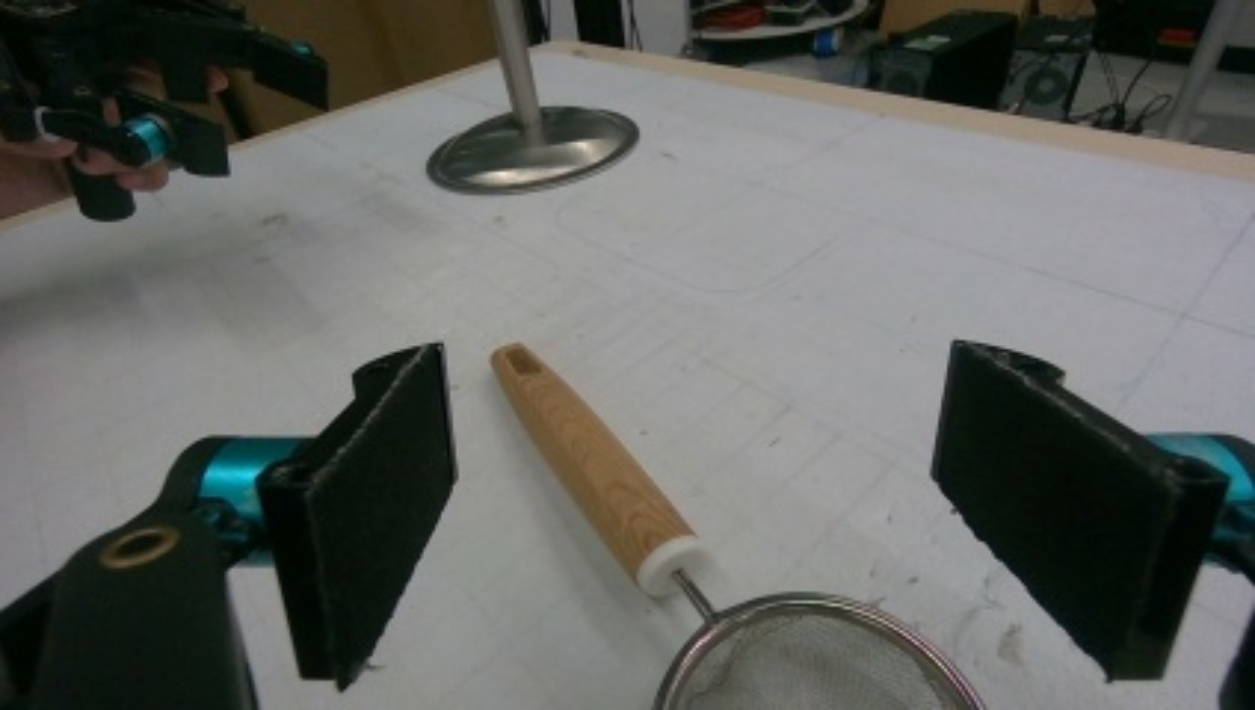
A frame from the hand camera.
What is the distance between the camera and the handle at column 628, row 510?
Around 17.2 centimeters.

What is the distance between the camera and the strainer?
Around 15.5 centimeters.

Planning a pinch grasp on the handle at column 628, row 510: how wide is it?
Maybe 2.1 centimeters.

